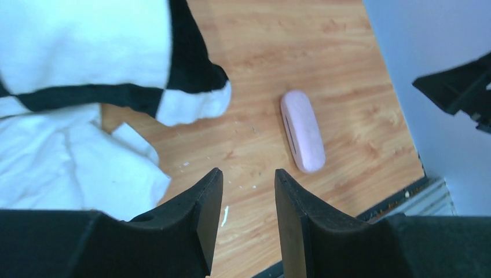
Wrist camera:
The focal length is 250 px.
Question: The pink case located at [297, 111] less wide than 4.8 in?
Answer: Yes.

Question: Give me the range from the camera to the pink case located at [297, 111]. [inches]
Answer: The camera is 18.3 in from the pink case located at [297, 111].

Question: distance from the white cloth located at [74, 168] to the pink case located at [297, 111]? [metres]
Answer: The distance is about 0.355 m.

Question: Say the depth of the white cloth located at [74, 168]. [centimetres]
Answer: The camera is 30.4 cm from the white cloth located at [74, 168].

